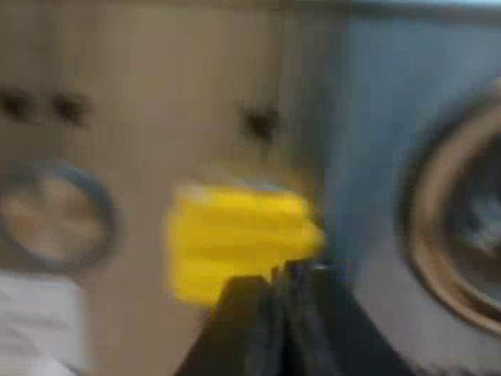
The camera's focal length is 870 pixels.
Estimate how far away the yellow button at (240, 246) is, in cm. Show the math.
Actual size ≈ 2.2 cm
Edges: (165, 246), (320, 246)
Size in pixels = 320 - 165 = 155 px
Distance = focal length × actual size / size in pixels = 870 × 2.2 / 155 = 12.3 cm
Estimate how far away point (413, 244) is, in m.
0.123
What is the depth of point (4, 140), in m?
0.124
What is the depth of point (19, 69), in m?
0.117
